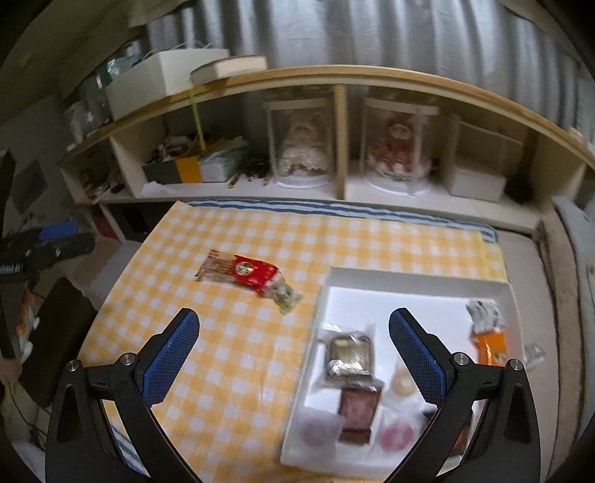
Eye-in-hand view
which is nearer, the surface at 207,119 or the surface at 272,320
the surface at 272,320
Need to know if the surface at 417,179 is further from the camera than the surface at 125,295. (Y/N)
Y
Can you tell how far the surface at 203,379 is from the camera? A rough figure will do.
0.26 meters
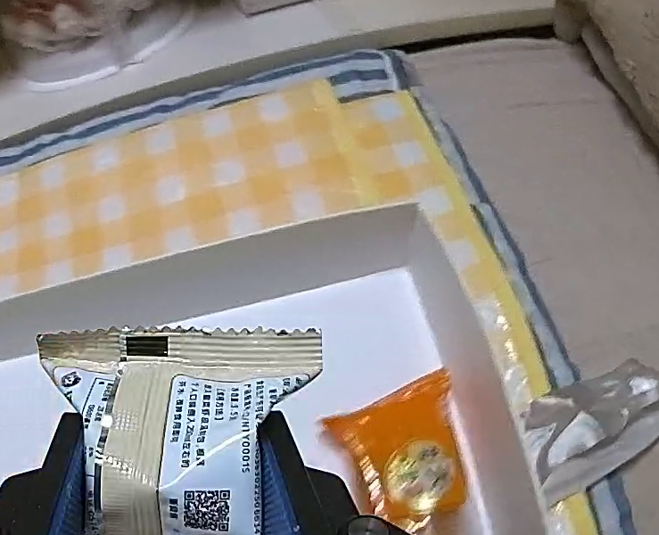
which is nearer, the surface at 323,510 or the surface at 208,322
the surface at 323,510
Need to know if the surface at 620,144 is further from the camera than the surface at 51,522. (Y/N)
Y
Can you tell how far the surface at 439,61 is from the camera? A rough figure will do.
0.43 meters
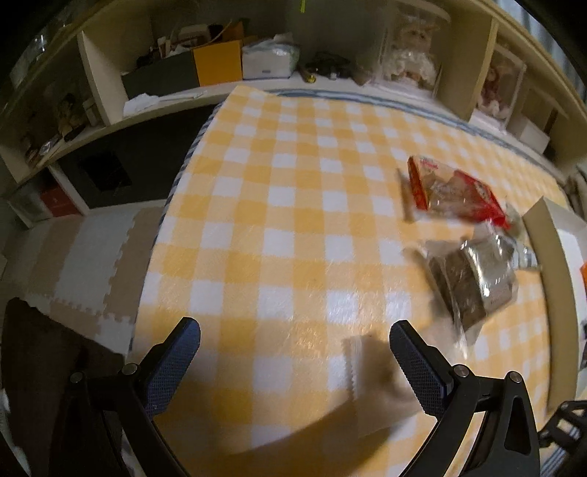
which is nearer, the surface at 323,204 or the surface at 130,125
the surface at 323,204
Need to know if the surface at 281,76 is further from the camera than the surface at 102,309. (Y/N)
N
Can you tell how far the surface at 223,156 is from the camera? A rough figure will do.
0.17 meters
